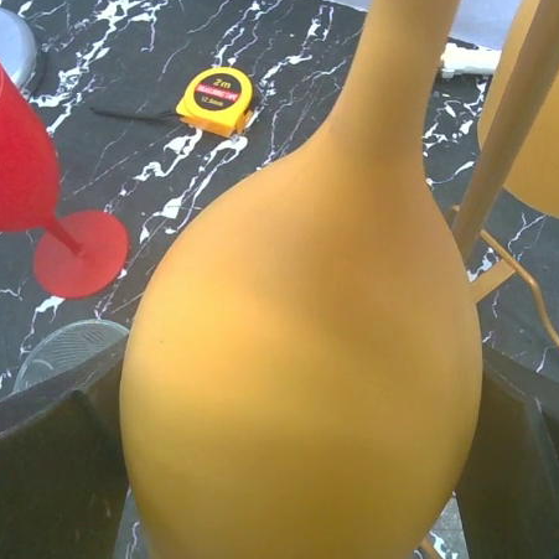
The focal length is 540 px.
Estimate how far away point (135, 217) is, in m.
0.42
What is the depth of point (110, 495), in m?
0.11
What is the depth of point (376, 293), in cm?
8.2
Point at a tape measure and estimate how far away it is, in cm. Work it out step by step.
Pixel: (213, 107)
Edge pixels: (189, 85), (251, 116)
Size in the image = sqrt((251 - 189)^2 + (116 - 85)^2) = 69 px
True size ≈ 6.0 cm
Distance = focal length * true size / size in the image = 540 * 6.0 / 69 = 47.0 cm
